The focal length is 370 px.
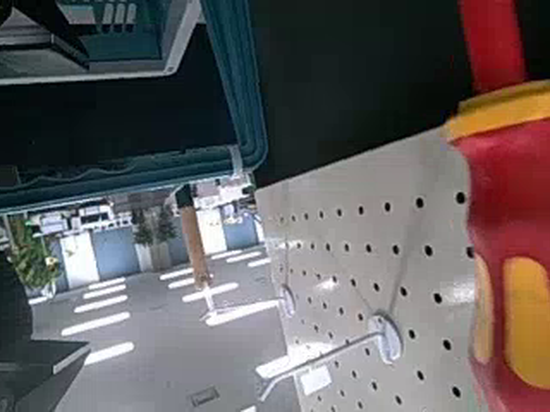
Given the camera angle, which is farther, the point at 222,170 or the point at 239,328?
the point at 239,328

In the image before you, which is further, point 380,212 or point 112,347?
point 112,347

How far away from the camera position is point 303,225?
1.194 feet

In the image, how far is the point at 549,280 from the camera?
0.074m

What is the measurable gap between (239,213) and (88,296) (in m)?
2.221

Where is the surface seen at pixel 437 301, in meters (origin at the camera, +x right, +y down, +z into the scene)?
(0.097, 0.058, 0.224)

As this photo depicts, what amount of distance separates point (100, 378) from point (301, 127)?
12.890ft

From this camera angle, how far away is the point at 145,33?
30.9 centimetres

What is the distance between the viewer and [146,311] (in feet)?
14.055

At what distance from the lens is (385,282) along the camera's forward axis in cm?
26.4

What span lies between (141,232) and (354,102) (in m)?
5.247

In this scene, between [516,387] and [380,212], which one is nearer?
[516,387]

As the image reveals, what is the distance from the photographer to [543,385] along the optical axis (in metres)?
0.074

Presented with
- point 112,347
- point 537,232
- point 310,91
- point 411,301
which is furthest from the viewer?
point 112,347

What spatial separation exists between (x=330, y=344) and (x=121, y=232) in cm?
510.0

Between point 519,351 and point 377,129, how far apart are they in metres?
0.211

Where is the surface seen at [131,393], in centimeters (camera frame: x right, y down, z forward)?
(-129.5, 170.4, 330.9)

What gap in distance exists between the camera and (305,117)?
35.6 centimetres

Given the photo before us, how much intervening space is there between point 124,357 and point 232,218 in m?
2.278

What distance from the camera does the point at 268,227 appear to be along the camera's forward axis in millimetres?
445

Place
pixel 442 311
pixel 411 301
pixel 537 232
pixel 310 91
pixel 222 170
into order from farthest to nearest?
pixel 310 91 → pixel 411 301 → pixel 442 311 → pixel 222 170 → pixel 537 232

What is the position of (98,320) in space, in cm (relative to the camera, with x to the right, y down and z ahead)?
(-201.1, 130.9, 419.9)

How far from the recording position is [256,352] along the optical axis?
12.093 feet
